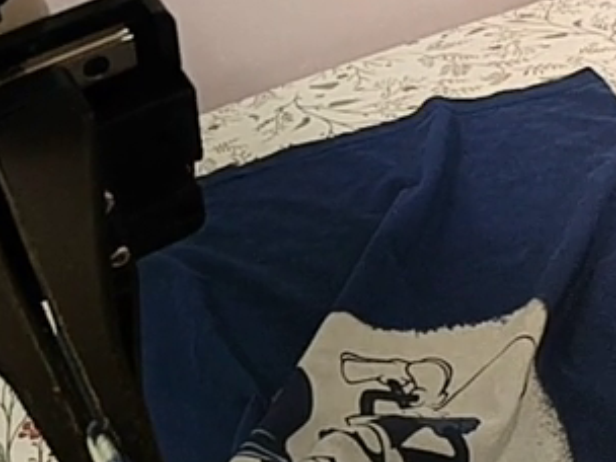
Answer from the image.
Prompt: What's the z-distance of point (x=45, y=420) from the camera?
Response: Roughly 10.8 cm from the viewpoint.

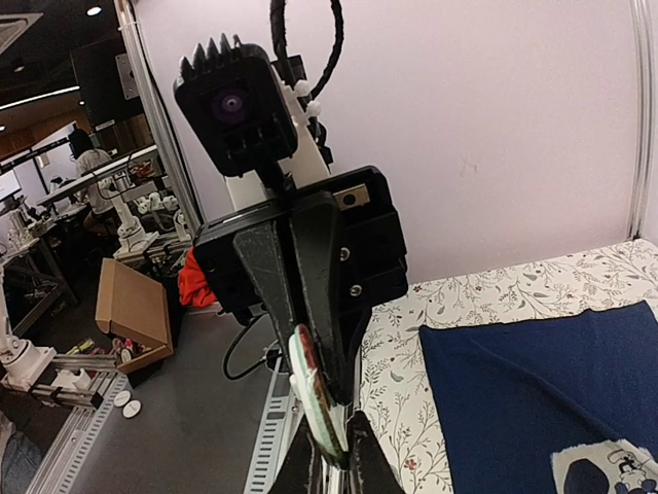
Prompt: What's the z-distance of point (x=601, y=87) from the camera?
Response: Roughly 51.8 cm from the viewpoint.

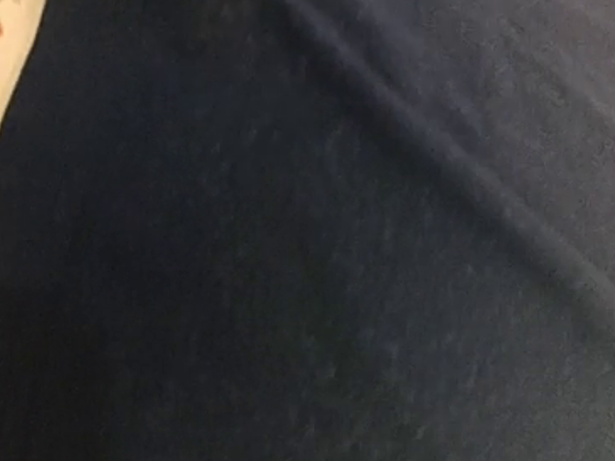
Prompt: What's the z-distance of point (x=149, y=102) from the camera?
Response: Roughly 13.7 cm from the viewpoint.

